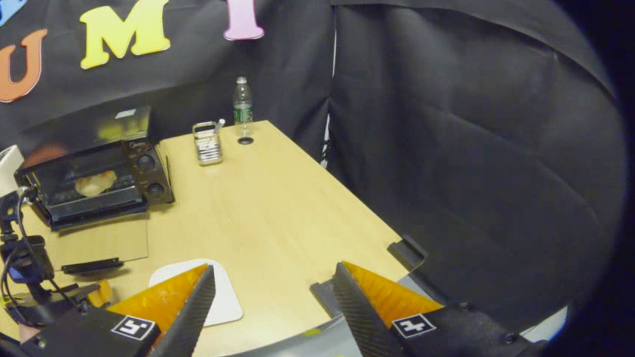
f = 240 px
**Question:** How far away from the viewer does point [249, 265] sit?
**Answer:** 36.2 cm

**Question:** Which one is closer up, point [88, 110] or point [164, 286]?
**Answer:** point [164, 286]

**Question:** what depth is point [350, 33] at
**Answer:** 87.2 cm

**Question:** hey which is further back, point [278, 153] or the table @ [269, 216]
**Answer:** point [278, 153]

**Question:** Need the closer of point [188, 47] and point [335, 312] to the camera.
**Answer:** point [335, 312]

**Question:** Compute the norm of the vector from point [88, 110] to the table @ [269, 216].
**Answer:** 82.1 cm

